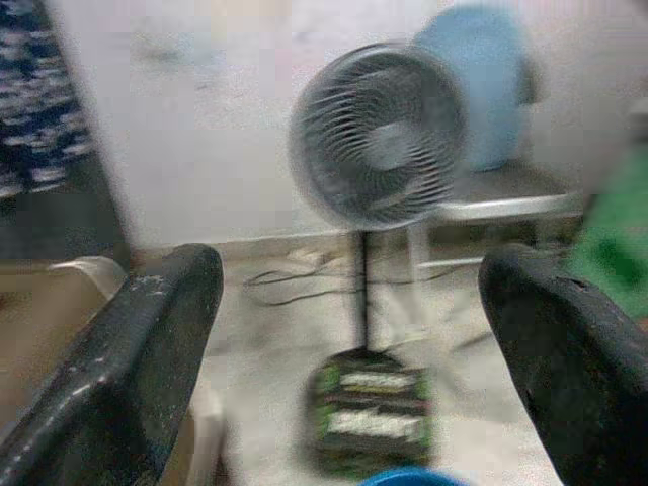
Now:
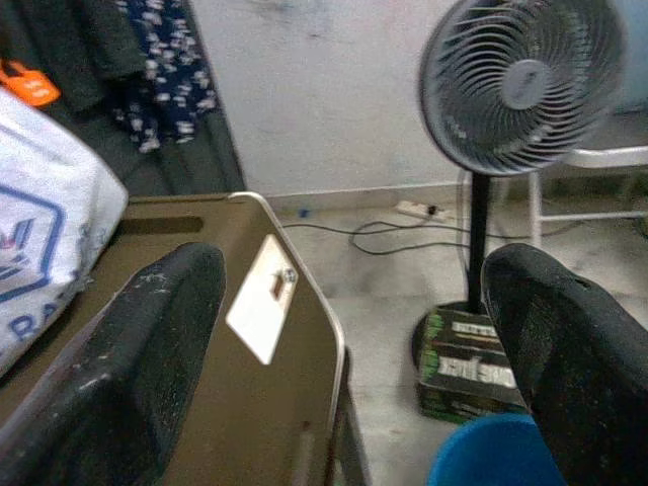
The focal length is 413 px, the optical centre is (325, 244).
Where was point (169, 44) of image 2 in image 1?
[27, 83]
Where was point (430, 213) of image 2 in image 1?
[323, 261]
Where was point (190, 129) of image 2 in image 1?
[52, 176]
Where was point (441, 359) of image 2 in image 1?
[336, 414]
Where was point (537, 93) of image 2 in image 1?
[399, 156]
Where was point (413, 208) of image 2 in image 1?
[307, 256]
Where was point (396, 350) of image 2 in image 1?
[290, 407]
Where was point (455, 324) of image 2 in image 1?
[346, 377]
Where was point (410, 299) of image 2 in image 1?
[304, 350]
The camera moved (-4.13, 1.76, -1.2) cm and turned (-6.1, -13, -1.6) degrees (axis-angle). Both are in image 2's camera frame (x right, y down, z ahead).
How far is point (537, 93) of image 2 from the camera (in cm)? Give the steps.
In image 1: (399, 156)
Lens distortion: small
With the camera's turn undone = (399, 156) rotated by (6.1, 13, 1.6) degrees = (509, 104)
Parallax in x = 509 - 537 = -28 px
Pixels from centre = 509 - 325 = 184 px
Depth = (focal length * move right - pixels from centre * move ahead) / parallax = (413 * (-4.13) - 184 * (-1.2)) / (-28) = (-1705.69 - (-220.8)) / (-28) = -1484.89 / (-28) = 53.0 cm
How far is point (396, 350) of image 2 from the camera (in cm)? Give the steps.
In image 1: (290, 407)
Lens distortion: small
With the camera's turn undone = (290, 407) rotated by (6.1, 13, 1.6) degrees = (380, 359)
Parallax in x = 380 - 396 = -16 px
Pixels from centre = 380 - 325 = 55 px
Depth = (focal length * move right - pixels from centre * move ahead) / parallax = (413 * (-4.13) - 55 * (-1.2)) / (-16) = (-1705.69 - (-66)) / (-16) = -1639.69 / (-16) = 102.5 cm
